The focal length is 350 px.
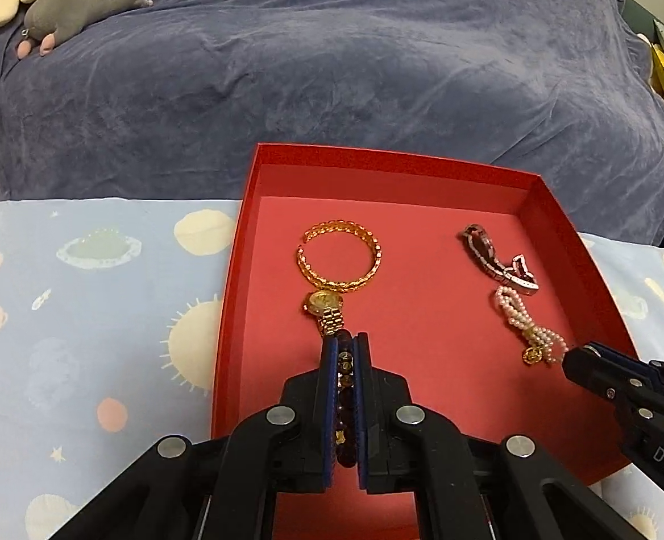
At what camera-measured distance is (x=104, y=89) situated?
0.56m

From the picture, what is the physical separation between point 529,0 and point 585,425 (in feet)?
4.13

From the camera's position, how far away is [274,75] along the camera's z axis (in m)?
0.59

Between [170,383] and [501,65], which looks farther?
[501,65]

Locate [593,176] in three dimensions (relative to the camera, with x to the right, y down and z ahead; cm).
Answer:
(65.8, -23.3, 68.9)

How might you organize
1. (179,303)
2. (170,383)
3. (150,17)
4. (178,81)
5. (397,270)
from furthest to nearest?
(150,17)
(178,81)
(397,270)
(179,303)
(170,383)

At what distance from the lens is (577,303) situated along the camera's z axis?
0.715 feet

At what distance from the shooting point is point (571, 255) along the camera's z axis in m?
0.23

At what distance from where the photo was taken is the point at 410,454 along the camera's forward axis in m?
0.07

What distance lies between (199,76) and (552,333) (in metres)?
0.70

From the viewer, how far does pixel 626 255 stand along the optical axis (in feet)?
0.95

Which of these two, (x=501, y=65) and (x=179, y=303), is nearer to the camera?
(x=179, y=303)

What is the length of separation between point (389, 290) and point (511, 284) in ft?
0.32

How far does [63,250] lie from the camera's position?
218mm

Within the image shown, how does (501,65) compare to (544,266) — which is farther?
(501,65)

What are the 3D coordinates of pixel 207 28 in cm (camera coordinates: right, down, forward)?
(-27.5, -51.3, 59.1)

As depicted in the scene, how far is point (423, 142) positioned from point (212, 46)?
1.544ft

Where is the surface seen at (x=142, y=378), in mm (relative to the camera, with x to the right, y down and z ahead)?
(-107, 62, 173)

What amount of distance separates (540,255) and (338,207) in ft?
0.58

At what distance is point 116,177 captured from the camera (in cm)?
69.5

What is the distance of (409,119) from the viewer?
2.092ft

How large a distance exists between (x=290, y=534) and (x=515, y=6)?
129.6cm

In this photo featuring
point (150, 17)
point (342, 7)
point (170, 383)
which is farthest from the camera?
point (342, 7)
